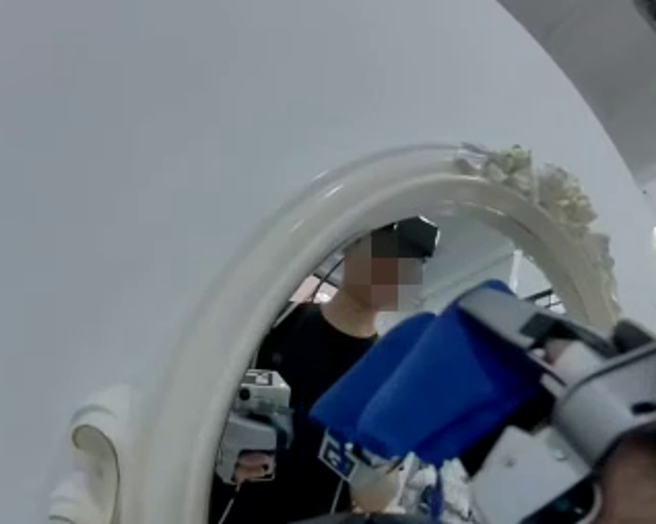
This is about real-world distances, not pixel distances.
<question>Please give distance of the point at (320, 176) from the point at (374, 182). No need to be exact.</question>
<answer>Estimated: 43 mm.</answer>
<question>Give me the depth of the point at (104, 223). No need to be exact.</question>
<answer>Around 198 mm.</answer>
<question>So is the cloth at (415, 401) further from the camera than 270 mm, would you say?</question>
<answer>no</answer>
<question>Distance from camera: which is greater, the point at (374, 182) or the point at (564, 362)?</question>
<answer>I'd go with the point at (374, 182).</answer>
